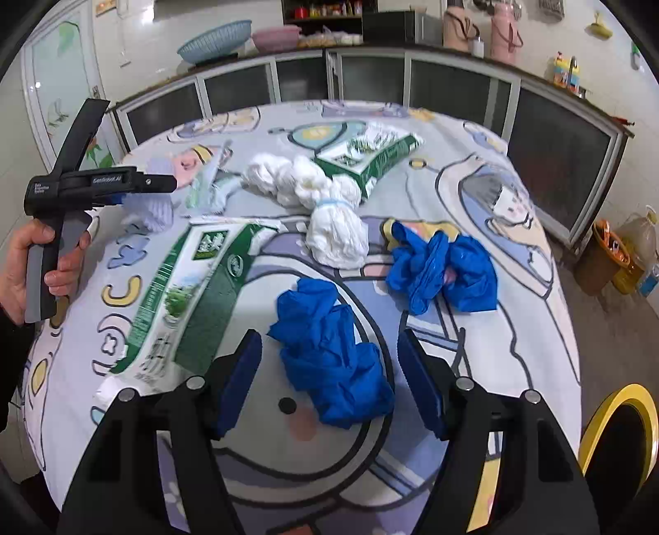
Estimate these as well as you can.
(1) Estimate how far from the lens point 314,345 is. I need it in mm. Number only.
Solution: 123
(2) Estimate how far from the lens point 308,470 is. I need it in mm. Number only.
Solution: 95
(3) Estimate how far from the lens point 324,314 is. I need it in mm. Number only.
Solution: 137
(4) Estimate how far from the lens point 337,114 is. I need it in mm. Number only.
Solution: 427
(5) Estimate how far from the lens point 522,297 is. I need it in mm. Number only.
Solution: 150
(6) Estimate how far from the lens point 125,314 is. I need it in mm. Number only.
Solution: 156
